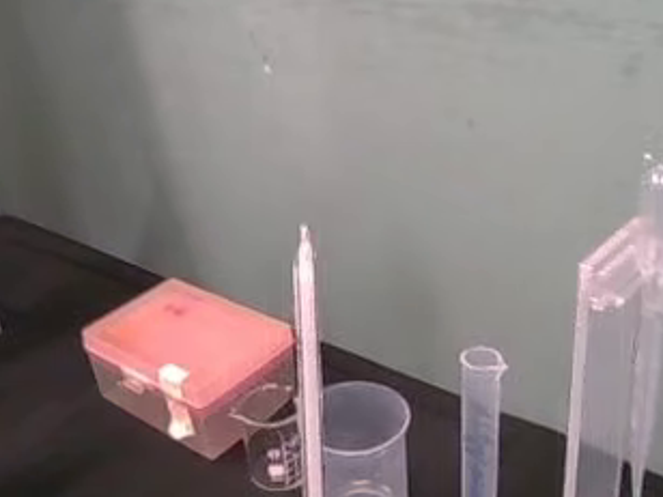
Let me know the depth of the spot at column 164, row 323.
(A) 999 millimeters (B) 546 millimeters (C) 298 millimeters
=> (B)
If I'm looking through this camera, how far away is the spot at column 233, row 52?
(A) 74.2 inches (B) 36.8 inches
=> (B)
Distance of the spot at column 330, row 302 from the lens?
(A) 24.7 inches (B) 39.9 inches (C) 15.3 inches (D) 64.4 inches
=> (B)
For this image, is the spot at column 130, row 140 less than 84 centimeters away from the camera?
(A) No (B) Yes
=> (A)
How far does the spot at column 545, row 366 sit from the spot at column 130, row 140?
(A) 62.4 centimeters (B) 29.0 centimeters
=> (A)
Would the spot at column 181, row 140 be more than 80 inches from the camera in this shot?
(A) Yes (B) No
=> (B)
